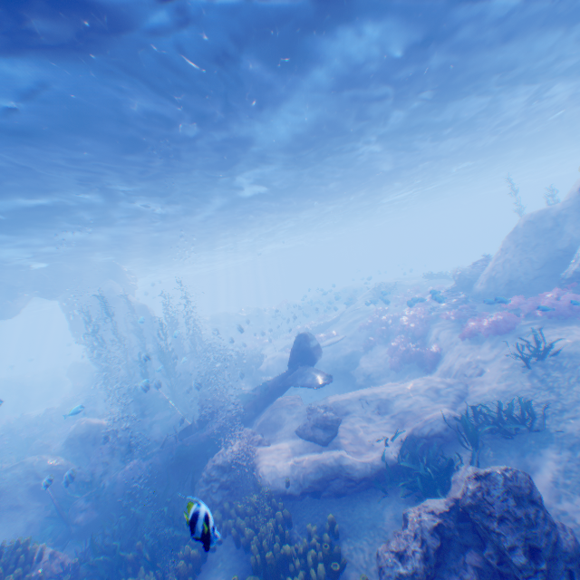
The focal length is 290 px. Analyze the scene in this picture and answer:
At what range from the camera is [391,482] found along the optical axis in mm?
7660

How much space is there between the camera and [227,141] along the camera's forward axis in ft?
41.9

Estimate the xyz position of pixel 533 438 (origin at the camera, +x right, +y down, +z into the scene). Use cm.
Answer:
(618, 376, 736)

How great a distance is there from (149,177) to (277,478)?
14.0 m

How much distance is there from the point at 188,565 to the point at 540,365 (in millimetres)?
11345

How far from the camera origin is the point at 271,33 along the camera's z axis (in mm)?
7828

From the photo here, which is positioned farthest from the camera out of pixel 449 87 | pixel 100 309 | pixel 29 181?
pixel 100 309

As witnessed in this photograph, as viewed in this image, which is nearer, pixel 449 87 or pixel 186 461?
pixel 186 461

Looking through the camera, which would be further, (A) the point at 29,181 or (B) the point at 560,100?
(B) the point at 560,100

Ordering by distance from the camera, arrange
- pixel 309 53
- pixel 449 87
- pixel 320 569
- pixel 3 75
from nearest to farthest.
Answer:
pixel 320 569 → pixel 3 75 → pixel 309 53 → pixel 449 87

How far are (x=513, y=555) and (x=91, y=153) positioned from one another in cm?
1571

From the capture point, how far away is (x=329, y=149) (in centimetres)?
1653

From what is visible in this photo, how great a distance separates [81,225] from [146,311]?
40.5ft

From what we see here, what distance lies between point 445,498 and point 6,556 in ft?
32.5

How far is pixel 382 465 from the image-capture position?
8234 millimetres

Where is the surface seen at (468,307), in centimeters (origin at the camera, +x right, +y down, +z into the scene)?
(969, 96, 1578)

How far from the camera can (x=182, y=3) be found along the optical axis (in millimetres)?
6422

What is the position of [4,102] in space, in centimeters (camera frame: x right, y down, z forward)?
(-764, -502, 777)

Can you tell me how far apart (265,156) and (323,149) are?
11.7ft

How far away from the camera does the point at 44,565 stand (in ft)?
23.2

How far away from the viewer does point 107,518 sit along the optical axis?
30.9ft

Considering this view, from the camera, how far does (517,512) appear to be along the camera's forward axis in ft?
14.7
